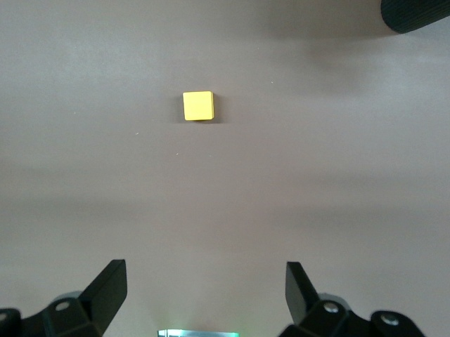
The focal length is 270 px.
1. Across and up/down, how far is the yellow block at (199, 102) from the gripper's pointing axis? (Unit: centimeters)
left by 3.5; up by 14.2
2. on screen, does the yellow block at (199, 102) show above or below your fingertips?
above
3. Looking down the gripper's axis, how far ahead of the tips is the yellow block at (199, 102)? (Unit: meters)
0.339
